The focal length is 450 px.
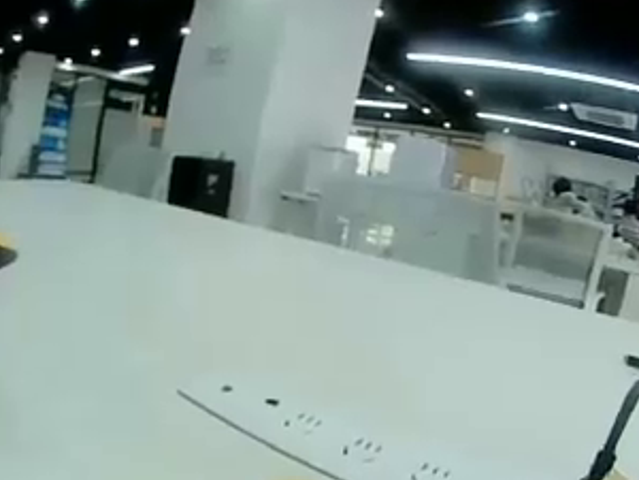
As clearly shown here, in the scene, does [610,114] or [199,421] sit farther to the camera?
[610,114]

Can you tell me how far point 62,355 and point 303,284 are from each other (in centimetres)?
34.7

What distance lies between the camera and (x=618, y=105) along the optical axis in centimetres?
425.2

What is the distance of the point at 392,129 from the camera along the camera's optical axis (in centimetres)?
562.2

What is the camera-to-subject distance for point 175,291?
49.8cm

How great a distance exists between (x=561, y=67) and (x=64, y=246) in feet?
17.130

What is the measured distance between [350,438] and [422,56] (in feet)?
18.243

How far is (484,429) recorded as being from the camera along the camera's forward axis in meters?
0.268

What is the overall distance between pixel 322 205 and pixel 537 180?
4.872 m

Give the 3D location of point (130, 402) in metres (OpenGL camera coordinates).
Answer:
(-0.127, -0.097, -0.260)

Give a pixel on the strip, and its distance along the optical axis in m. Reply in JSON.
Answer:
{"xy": [399, 472], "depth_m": 0.220}

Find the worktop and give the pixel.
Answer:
(18,455)

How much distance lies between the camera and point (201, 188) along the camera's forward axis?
2579 millimetres

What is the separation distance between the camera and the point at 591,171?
472.7 centimetres

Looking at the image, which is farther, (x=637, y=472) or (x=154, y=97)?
(x=154, y=97)

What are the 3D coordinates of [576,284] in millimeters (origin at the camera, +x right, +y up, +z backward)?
(1136, -195, -1772)

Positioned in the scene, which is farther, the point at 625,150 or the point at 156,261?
the point at 625,150

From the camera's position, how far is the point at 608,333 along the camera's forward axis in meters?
0.517

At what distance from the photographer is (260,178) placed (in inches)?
112.69
